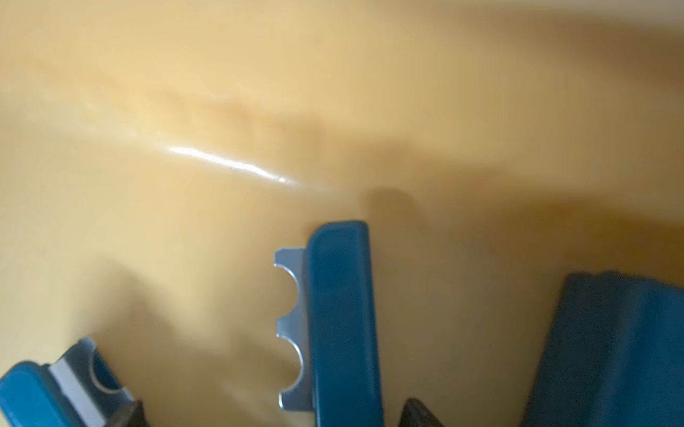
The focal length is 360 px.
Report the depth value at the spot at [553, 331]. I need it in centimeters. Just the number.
10.8
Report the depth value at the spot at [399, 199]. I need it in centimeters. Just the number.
11.1
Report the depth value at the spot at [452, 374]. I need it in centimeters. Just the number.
10.9
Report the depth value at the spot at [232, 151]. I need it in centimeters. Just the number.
10.8
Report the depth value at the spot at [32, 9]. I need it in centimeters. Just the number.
8.2
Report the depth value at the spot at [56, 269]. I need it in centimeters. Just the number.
10.6
